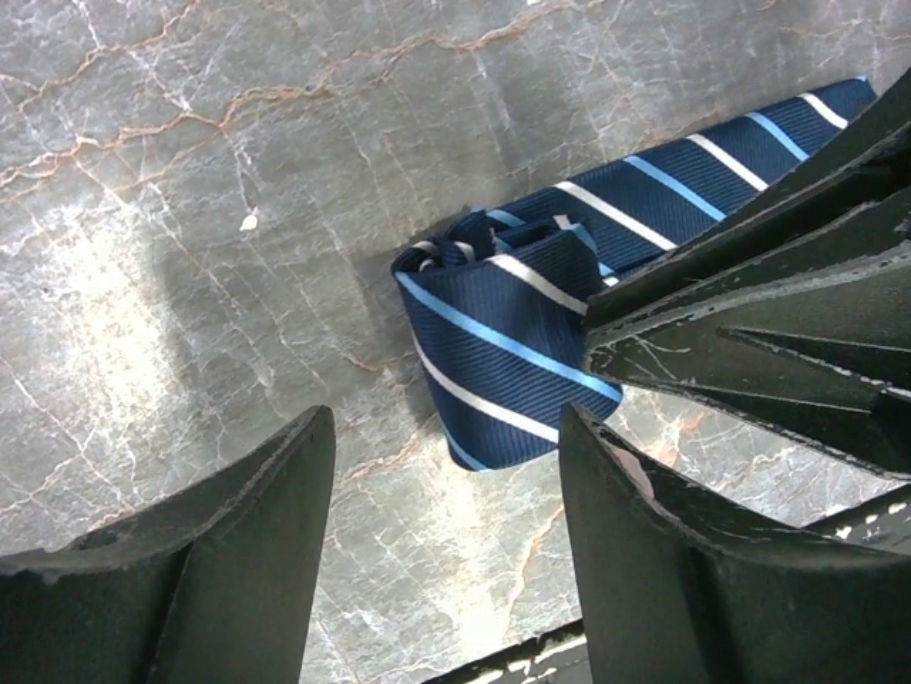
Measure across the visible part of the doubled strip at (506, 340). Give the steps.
Real size ≈ 6.9 cm
Edge pixels: (402, 284), (617, 401)
Size in pixels = sqrt((617 - 402)^2 + (401 - 284)^2) = 245 px
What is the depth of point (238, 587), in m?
0.080
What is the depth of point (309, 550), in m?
0.120
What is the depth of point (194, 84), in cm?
15.5
